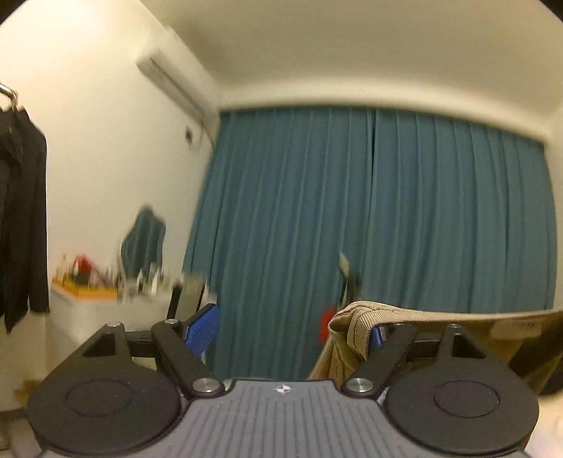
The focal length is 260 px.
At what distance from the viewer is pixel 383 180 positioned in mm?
1831

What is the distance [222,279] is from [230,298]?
17.4 cm

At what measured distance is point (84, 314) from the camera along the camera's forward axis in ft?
2.97

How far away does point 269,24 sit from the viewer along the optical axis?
4.718ft

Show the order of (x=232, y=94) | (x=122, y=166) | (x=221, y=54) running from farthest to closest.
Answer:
(x=232, y=94)
(x=221, y=54)
(x=122, y=166)

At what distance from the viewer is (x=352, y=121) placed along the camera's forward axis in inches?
78.39

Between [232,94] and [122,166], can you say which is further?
[232,94]

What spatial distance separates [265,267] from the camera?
2.05 metres

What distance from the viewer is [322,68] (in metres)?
1.86

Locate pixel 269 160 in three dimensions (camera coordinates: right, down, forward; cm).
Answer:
(-14.1, -72.2, 219.5)

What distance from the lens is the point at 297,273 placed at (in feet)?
6.44

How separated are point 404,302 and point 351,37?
1.96 m

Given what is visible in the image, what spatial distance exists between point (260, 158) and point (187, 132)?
0.70 metres

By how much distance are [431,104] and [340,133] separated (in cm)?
84.9

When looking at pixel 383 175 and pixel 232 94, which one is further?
pixel 232 94

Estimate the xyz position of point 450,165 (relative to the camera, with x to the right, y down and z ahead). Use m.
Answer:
(1.248, -0.590, 1.635)

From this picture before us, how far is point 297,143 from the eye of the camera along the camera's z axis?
213.1cm

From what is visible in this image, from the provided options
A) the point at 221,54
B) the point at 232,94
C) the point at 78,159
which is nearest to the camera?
the point at 78,159

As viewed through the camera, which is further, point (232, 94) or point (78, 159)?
point (232, 94)

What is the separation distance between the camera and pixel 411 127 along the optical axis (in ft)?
5.87

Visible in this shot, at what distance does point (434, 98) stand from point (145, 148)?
231.2 cm

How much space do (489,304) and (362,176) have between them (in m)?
1.35

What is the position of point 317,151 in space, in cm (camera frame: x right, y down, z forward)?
(25.9, -75.6, 206.3)
